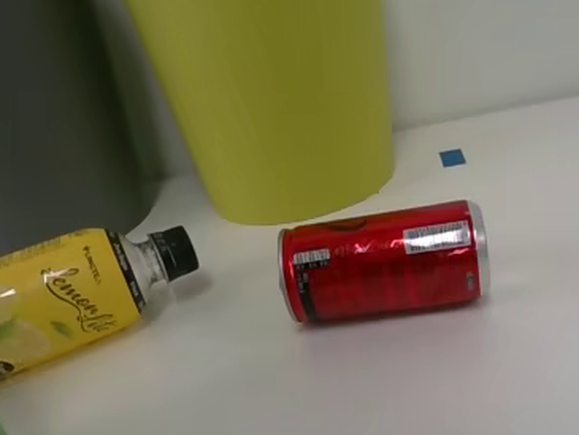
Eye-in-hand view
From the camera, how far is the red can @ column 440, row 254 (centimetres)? 30.7
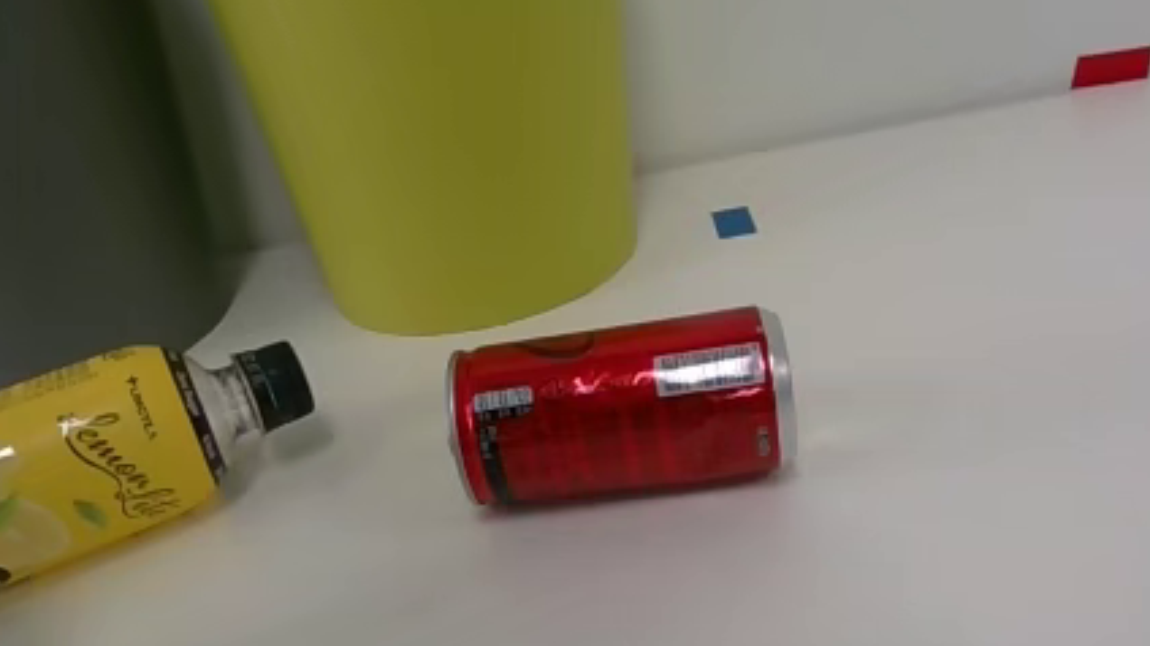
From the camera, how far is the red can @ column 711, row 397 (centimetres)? 31.9
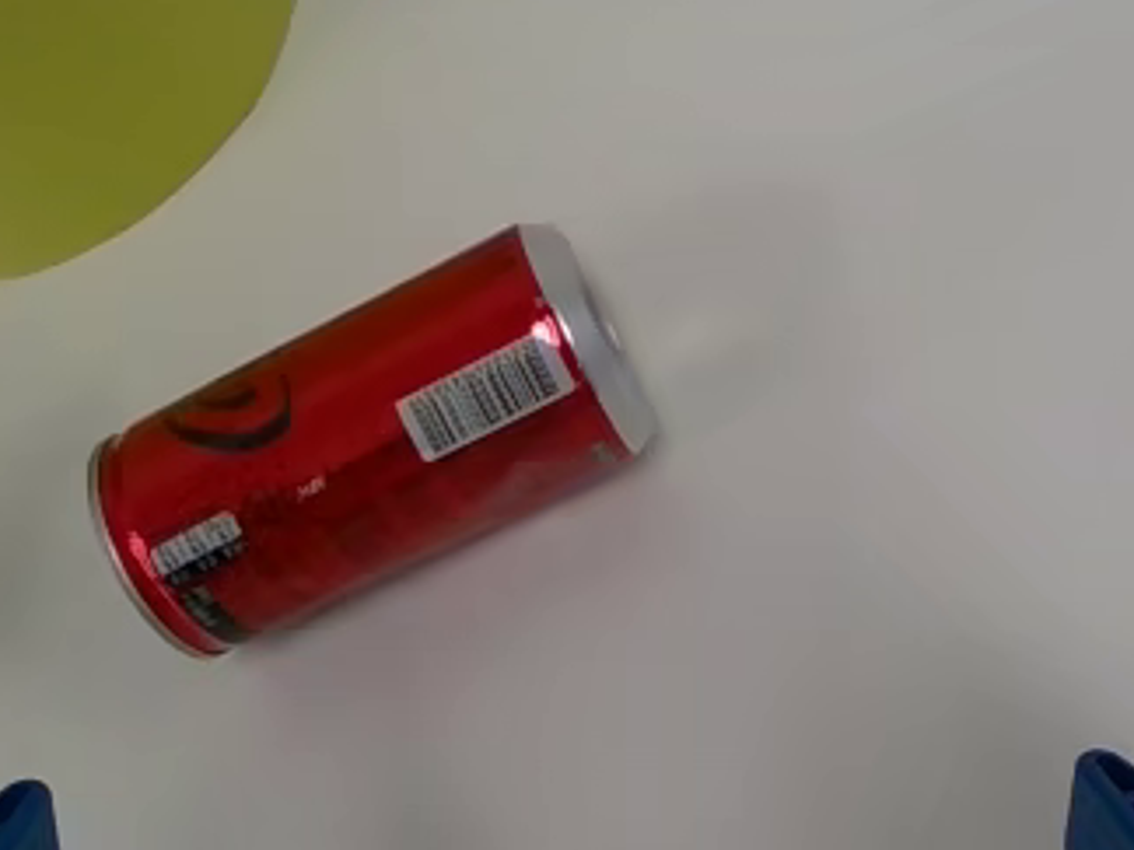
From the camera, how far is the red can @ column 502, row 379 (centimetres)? 25.5
